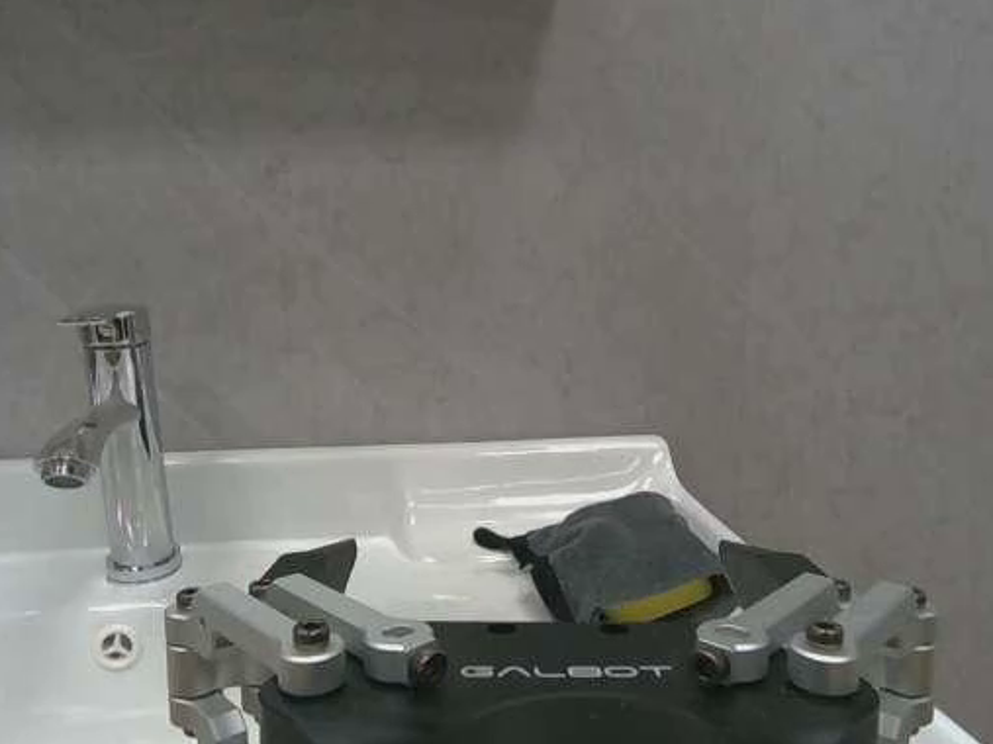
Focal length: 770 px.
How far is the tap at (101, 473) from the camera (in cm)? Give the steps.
Actual span ≈ 18.7 cm
Opposite edges: (80, 312), (116, 579)
Span in pixels = √((116 - 80)² + (579 - 312)²) = 269 px
Depth = focal length × actual span / span in pixels = 770 × 18.7 / 269 = 53.5 cm
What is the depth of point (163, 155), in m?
0.56
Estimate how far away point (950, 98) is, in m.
0.64
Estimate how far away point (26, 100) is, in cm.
54.1
